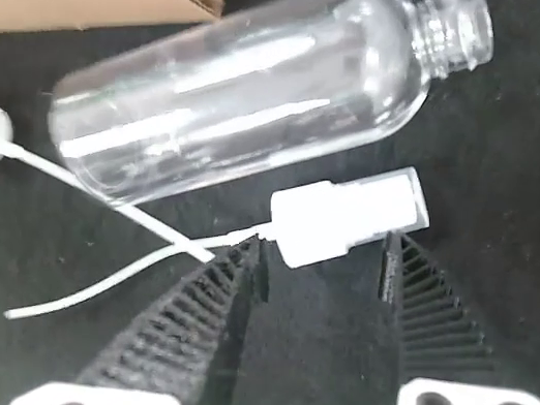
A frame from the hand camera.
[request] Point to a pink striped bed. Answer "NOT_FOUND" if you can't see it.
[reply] NOT_FOUND
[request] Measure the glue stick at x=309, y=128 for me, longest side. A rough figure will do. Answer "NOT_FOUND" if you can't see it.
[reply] NOT_FOUND
